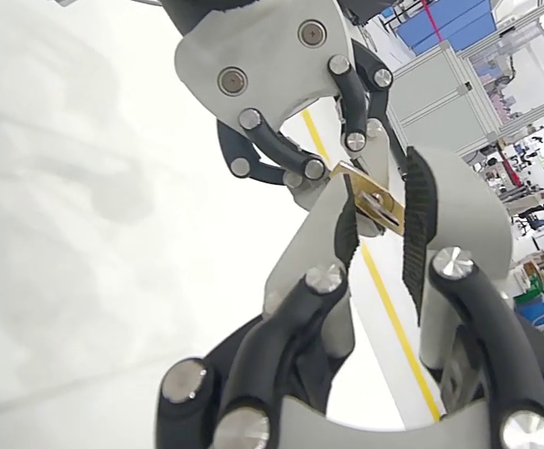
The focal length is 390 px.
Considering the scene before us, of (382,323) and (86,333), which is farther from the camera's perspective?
(382,323)

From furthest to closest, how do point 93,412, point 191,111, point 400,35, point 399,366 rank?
point 400,35
point 399,366
point 191,111
point 93,412

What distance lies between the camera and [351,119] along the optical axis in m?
0.162

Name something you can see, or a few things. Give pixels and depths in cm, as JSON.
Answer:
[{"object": "padlock", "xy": [375, 204], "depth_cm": 15.7}]

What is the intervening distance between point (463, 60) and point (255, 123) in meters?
3.471

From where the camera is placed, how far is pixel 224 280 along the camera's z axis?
15.65 inches

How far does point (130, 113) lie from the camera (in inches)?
15.54

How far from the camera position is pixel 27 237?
0.294m

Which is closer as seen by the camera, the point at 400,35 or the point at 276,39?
the point at 276,39

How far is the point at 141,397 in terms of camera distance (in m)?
0.303

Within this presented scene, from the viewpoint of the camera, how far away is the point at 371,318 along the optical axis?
194.8 centimetres

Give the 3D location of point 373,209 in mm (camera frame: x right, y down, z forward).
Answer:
(42, -6, 156)

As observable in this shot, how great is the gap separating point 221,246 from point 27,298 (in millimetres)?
168

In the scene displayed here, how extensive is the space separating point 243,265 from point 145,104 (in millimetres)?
190

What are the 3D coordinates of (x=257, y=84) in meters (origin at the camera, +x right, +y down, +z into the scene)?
(-0.006, -0.058, 0.160)

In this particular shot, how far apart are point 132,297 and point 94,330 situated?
3.6cm

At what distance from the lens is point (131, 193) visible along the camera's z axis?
1.189 ft

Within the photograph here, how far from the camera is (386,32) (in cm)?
575.3
